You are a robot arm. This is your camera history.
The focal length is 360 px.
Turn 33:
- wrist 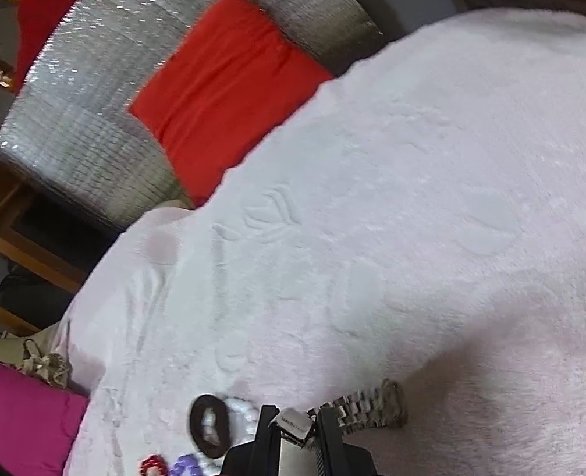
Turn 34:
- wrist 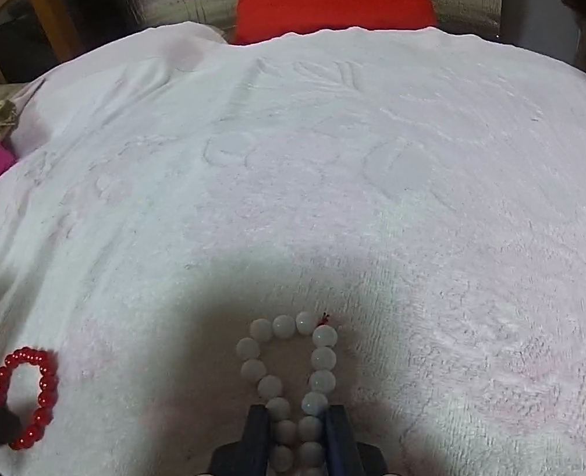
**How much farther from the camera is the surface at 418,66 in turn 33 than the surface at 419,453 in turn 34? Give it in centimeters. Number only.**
28

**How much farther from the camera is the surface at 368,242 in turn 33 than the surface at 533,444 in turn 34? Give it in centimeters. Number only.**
16

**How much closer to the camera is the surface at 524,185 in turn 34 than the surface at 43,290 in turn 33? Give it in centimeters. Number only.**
76

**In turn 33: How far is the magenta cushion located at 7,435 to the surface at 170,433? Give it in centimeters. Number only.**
56

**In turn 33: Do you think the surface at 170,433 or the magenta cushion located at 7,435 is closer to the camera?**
surface at 170,433

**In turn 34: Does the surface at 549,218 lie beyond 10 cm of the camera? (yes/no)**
Yes.

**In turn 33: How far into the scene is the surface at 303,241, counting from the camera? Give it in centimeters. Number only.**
31

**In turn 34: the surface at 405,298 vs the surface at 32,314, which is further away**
surface at 32,314

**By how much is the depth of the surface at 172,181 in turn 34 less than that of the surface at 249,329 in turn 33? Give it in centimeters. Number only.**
5

